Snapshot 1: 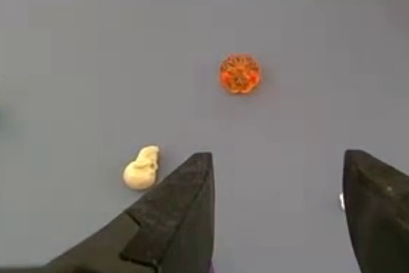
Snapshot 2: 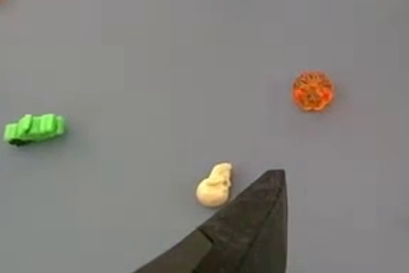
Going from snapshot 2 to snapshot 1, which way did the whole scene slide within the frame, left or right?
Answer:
Left
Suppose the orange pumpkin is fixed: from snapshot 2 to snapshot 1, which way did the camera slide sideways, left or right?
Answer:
Right
